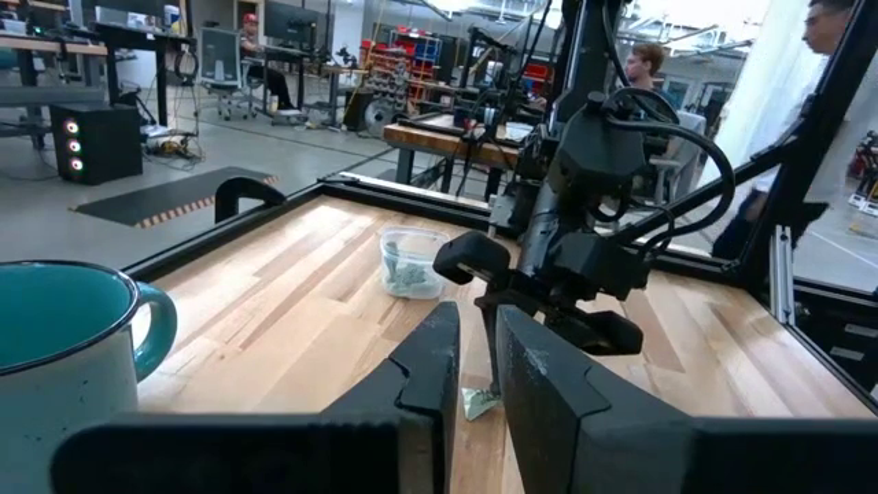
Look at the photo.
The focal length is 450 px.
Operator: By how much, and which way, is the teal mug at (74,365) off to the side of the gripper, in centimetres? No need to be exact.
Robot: 19 cm to the left.
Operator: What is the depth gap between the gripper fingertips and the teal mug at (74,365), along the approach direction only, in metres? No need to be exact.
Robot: 0.08 m.
